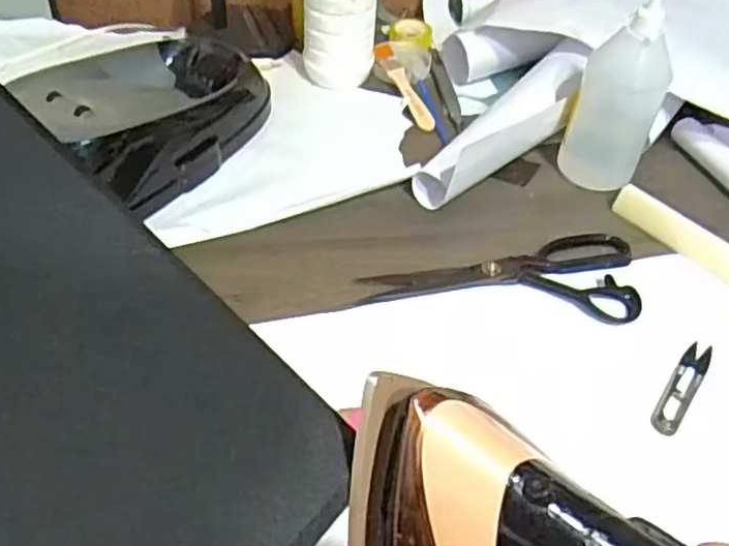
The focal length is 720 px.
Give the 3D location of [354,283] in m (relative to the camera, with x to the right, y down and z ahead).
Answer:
(-0.009, 0.009, 0.612)

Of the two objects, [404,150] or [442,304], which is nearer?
[442,304]

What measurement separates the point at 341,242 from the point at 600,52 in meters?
0.29

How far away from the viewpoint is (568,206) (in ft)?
2.27

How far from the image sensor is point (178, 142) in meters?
0.69

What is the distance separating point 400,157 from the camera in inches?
28.64

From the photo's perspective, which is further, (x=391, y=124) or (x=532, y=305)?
(x=391, y=124)

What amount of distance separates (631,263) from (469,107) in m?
0.28

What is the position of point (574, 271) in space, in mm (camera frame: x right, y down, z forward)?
(183, -1, 628)

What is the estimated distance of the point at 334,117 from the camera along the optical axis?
778 millimetres

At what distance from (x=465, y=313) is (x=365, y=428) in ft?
1.29

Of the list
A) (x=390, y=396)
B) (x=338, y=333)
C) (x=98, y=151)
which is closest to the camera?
(x=390, y=396)

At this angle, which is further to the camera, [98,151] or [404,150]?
[404,150]

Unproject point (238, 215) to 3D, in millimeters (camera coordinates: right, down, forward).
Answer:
(-113, -51, 646)

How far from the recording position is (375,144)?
748 millimetres

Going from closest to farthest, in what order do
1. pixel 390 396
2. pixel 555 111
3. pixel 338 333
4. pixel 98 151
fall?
pixel 390 396 < pixel 338 333 < pixel 98 151 < pixel 555 111

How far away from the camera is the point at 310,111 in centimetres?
78.4

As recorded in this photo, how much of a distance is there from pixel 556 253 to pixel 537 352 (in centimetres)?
11.2

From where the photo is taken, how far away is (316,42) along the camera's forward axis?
76.5 centimetres

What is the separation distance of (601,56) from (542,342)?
10.78 inches

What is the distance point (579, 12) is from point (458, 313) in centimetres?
38.6

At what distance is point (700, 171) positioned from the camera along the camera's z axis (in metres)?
0.73

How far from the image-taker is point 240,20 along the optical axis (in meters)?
0.87
